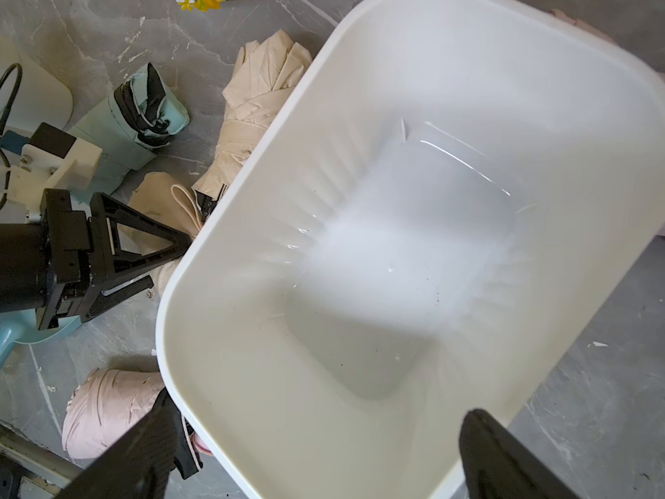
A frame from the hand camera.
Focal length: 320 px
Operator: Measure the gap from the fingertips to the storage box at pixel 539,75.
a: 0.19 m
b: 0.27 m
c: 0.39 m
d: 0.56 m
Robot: a
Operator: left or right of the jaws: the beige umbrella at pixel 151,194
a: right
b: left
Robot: b
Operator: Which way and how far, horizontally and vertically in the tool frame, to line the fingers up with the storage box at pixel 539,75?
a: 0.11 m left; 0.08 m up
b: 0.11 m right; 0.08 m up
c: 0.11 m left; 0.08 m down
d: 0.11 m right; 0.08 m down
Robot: b
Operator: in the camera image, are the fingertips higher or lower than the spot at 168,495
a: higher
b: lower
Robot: a
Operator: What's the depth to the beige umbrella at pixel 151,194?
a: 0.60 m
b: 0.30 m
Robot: b
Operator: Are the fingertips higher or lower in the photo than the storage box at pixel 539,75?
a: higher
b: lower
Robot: b
